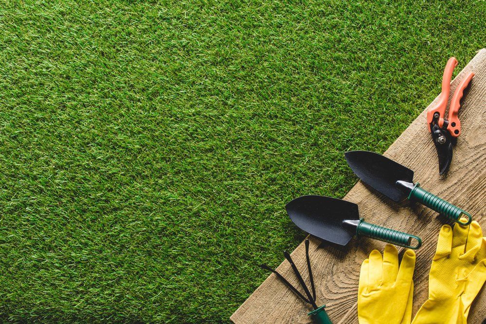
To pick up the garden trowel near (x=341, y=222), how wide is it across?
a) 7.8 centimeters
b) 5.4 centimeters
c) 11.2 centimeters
a) 7.8 centimeters
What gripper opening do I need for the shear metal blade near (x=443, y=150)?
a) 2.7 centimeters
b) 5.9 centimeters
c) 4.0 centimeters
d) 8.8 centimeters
a) 2.7 centimeters
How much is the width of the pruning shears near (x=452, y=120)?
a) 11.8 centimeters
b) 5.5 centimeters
b) 5.5 centimeters
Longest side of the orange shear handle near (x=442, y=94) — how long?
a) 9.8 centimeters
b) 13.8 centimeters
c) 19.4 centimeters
b) 13.8 centimeters
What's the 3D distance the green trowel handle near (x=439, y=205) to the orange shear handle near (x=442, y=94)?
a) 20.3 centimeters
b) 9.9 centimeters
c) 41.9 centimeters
a) 20.3 centimeters
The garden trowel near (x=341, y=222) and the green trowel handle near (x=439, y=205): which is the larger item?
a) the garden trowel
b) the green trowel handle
a) the garden trowel
